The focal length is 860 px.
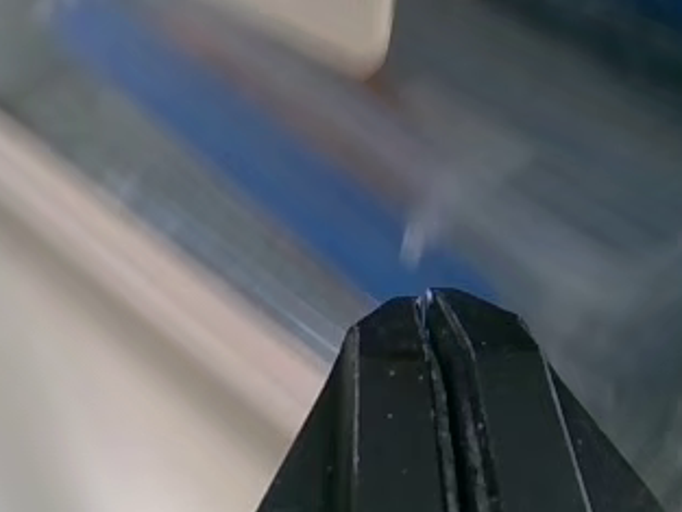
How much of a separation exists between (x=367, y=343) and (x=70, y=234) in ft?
0.543

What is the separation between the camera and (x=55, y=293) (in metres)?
0.254

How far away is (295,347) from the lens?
0.632 feet

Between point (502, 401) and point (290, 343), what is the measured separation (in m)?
0.127

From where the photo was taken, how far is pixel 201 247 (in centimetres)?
21.8

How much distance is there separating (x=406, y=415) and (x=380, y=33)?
0.175 ft

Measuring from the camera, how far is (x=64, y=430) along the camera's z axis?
222mm

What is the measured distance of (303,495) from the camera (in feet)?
0.223

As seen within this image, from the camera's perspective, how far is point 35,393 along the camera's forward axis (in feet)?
0.754

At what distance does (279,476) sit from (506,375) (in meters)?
0.020

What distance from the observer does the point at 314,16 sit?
11.0cm

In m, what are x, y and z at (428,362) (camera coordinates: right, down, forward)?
(0.008, 0.009, 0.076)

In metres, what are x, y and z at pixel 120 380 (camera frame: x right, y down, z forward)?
(-0.059, 0.033, 0.233)

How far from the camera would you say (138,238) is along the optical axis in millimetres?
218

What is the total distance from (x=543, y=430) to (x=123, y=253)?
0.544 ft

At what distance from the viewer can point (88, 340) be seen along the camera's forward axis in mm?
242

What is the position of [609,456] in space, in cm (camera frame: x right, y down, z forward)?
(2.1, 1.6, 6.7)
